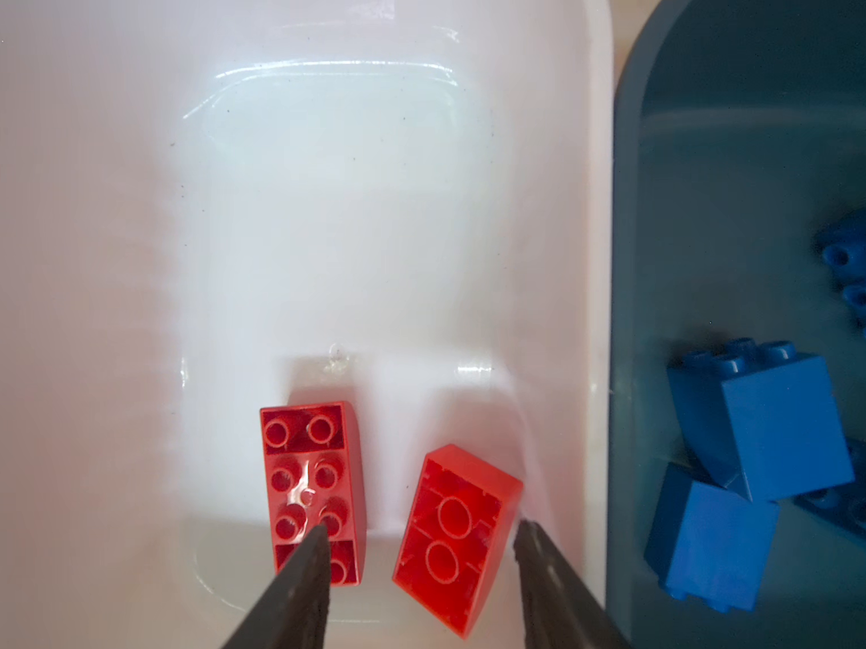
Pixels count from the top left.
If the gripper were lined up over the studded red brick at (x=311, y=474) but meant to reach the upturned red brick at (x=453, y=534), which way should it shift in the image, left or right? Right.
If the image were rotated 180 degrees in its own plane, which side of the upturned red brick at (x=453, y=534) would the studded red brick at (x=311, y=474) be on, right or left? Right.
